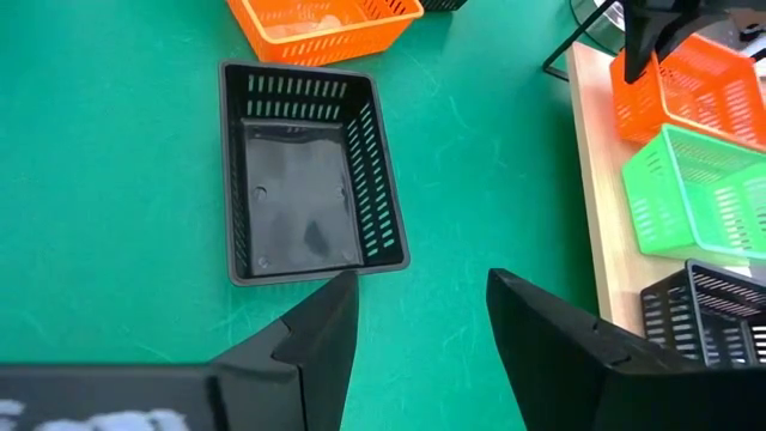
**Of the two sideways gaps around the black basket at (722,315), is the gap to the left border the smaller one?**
no

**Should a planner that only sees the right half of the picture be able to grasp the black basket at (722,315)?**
yes

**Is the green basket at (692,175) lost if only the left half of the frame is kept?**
yes

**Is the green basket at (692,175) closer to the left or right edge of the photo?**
right

